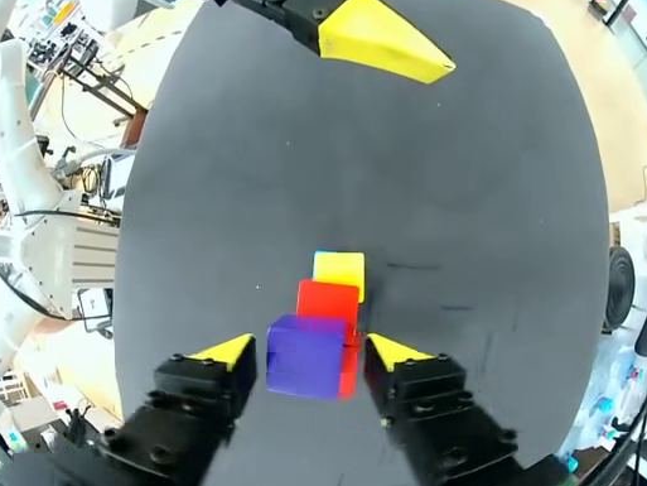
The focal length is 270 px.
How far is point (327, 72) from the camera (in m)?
0.27
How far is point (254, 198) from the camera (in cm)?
26.4
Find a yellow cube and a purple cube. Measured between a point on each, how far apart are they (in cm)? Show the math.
Yellow cube: at (334, 266), depth ≈ 15.9 cm
Purple cube: at (304, 346), depth ≈ 9.4 cm
Offset across the image ≈ 2.8 cm
Depth offset = 15.9 - 9.4 = 6.5 cm
Distance = sqrt(offset across the image^2 + depth offset^2) = sqrt(2.8^2 + 6.5^2) = 7.1 cm
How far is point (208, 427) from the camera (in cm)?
5.4
